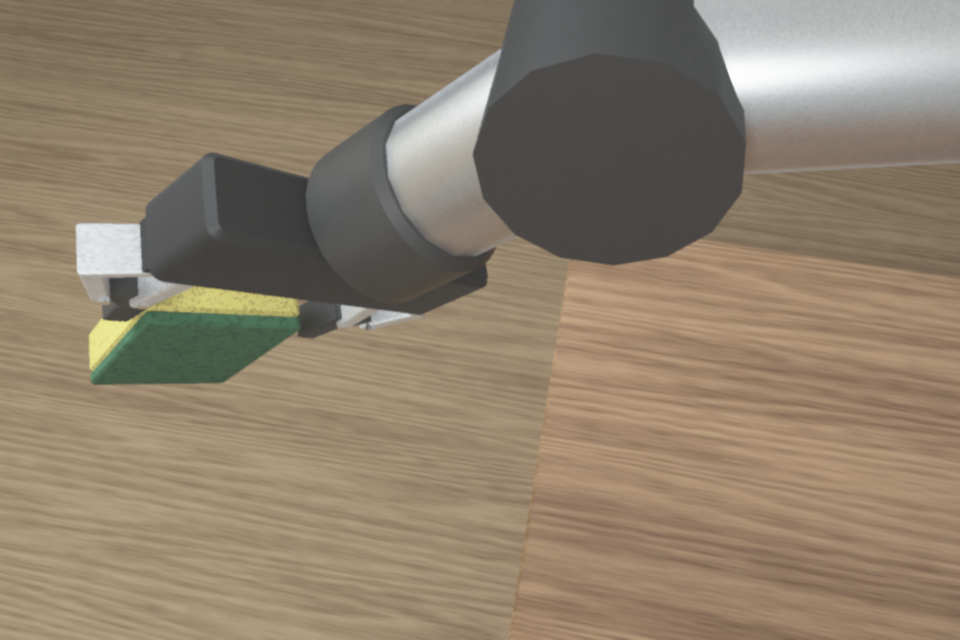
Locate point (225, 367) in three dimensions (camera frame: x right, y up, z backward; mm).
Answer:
(-132, -25, -406)

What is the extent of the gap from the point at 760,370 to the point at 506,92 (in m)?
0.403

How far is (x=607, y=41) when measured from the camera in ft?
0.587

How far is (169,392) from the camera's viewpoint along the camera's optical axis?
4.690 ft

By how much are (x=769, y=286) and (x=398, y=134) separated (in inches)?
16.20

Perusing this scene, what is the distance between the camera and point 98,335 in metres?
0.386

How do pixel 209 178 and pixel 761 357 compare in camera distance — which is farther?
pixel 761 357

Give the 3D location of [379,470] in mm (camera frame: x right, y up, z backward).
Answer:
(-172, -258, -1344)

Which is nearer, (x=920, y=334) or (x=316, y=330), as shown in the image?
(x=316, y=330)

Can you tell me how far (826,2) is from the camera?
0.617 ft

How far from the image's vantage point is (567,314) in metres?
0.560

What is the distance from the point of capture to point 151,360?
1.221ft

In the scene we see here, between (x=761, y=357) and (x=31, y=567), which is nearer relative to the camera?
(x=761, y=357)

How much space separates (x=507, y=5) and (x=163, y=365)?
2106mm

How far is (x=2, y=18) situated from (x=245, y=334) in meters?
2.322

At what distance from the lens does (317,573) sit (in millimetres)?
1232

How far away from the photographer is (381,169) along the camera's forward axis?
24.8 centimetres

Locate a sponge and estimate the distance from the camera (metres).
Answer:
(191, 338), 0.348 metres
